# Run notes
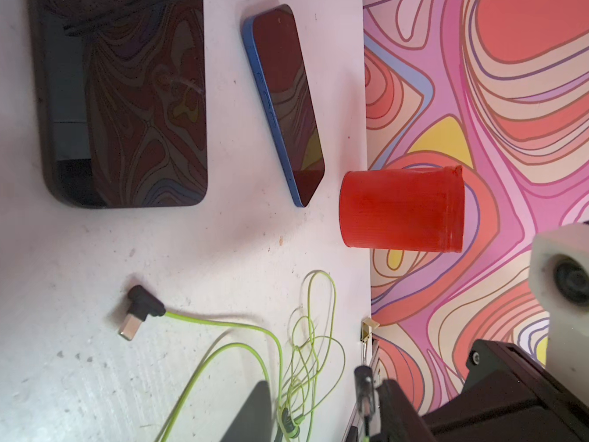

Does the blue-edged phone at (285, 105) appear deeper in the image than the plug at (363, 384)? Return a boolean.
True
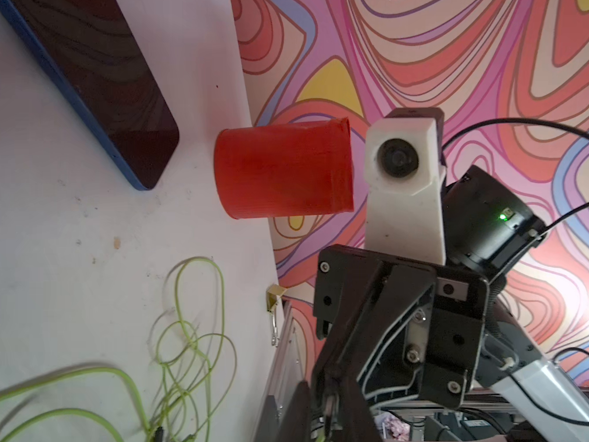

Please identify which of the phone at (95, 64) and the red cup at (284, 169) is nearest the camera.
Between the phone at (95, 64) and the red cup at (284, 169), the lens is nearest to the phone.
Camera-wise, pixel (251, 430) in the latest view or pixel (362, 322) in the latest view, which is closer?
Checking pixel (251, 430) in the latest view against pixel (362, 322) in the latest view, the one with less depth is pixel (362, 322) in the latest view.
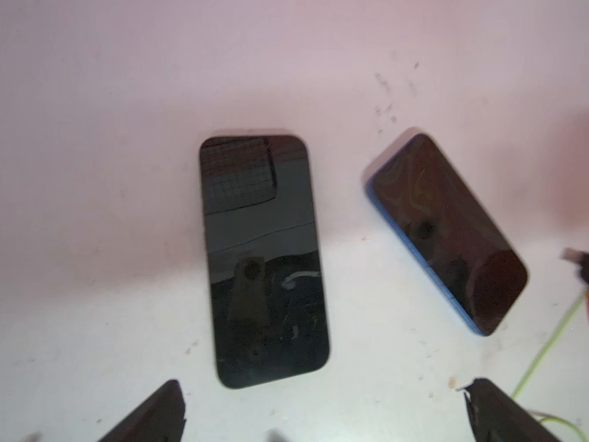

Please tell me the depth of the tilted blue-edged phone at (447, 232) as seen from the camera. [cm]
The depth of the tilted blue-edged phone at (447, 232) is 21.9 centimeters.
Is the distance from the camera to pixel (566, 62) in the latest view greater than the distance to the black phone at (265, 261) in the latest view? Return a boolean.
True
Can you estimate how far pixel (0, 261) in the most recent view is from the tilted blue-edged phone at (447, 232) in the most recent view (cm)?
The vector from the tilted blue-edged phone at (447, 232) in the most recent view to pixel (0, 261) in the most recent view has a length of 28.3 centimeters.
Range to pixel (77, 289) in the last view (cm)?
The camera is separated from pixel (77, 289) in the last view by 18.0 centimeters.
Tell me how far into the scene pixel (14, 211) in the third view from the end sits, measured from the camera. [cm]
From the lens, pixel (14, 211) in the third view from the end is about 10.7 centimeters away.
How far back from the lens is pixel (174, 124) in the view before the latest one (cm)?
From where the picture was taken, pixel (174, 124) in the view before the latest one is about 26.7 centimeters away.
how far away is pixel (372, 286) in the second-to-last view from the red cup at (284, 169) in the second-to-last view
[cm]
Measured point to point, the red cup at (284, 169) in the second-to-last view and pixel (372, 286) in the second-to-last view are 20.2 centimeters apart.
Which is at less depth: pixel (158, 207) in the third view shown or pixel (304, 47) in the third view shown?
Comparing how far pixel (158, 207) in the third view shown and pixel (304, 47) in the third view shown are from the camera, the nearer is pixel (158, 207) in the third view shown.
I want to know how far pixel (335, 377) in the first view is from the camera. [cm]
Pixel (335, 377) in the first view is at a depth of 38.6 centimeters.
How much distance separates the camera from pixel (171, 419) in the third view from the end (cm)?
Pixel (171, 419) in the third view from the end is at a depth of 16.1 centimeters.
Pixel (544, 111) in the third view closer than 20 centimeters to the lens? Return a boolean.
False
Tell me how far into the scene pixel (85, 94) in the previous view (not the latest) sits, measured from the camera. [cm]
The camera sees pixel (85, 94) in the previous view (not the latest) at a depth of 18.1 centimeters.
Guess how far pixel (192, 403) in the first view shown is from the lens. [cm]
Seen from the camera, pixel (192, 403) in the first view shown lies at a depth of 17.3 centimeters.
